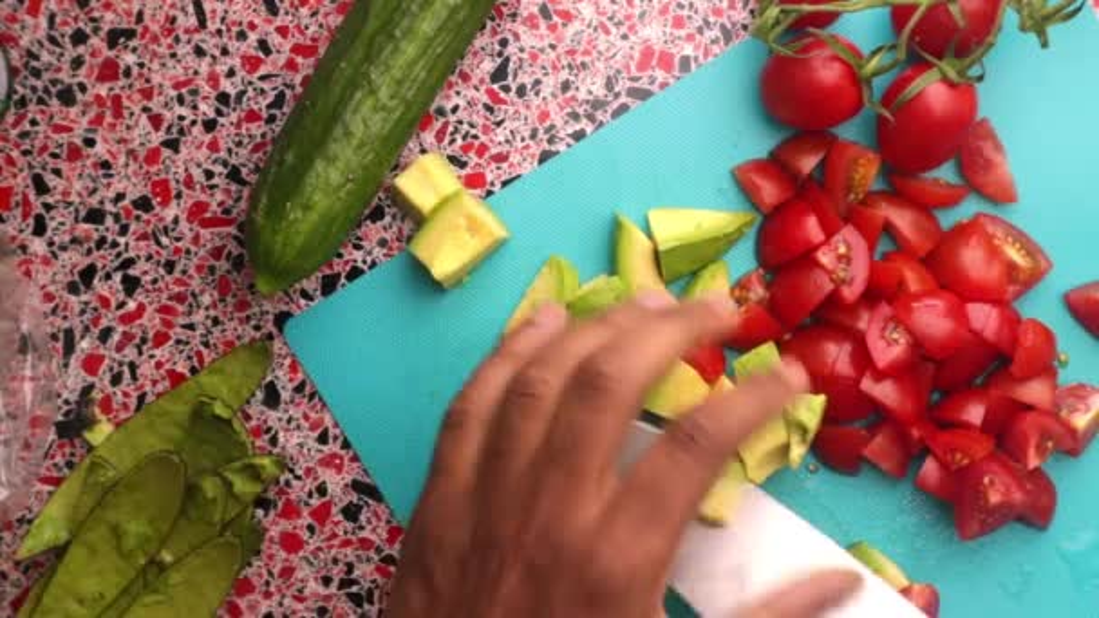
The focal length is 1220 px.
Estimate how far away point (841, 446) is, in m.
0.448
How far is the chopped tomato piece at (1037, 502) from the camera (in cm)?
44.6
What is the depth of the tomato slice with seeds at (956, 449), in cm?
44.5
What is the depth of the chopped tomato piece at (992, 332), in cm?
44.4
